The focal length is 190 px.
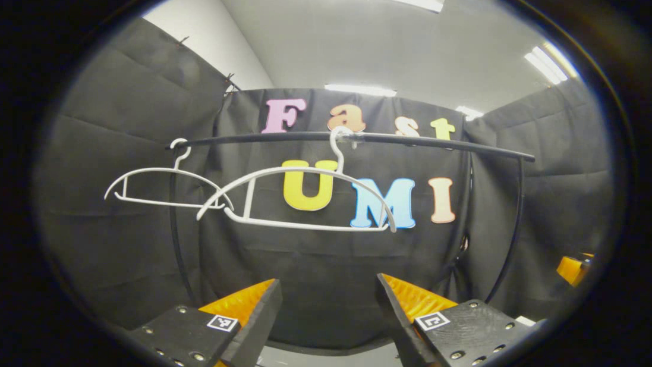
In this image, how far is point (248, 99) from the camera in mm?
1468

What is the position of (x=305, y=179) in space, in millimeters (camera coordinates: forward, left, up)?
(1280, 137, 32)

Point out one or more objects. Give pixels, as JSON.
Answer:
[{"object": "black rail", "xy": [421, 141]}]

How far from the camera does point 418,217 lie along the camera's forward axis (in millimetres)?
1165

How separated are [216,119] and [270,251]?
134.2cm

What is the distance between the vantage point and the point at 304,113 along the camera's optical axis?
1.423 metres

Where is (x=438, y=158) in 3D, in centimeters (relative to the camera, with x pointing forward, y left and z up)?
(124.1, -85.2, 21.5)

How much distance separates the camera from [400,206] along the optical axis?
46.83 inches

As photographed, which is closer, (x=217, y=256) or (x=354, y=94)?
(x=217, y=256)

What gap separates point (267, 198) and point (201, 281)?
3.082 feet

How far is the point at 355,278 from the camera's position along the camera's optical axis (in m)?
1.105

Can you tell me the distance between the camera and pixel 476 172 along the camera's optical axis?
1151mm

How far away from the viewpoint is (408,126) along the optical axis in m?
1.328

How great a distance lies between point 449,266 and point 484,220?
0.464m

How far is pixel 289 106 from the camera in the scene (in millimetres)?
1443

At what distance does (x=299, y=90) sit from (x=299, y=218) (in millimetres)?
1237
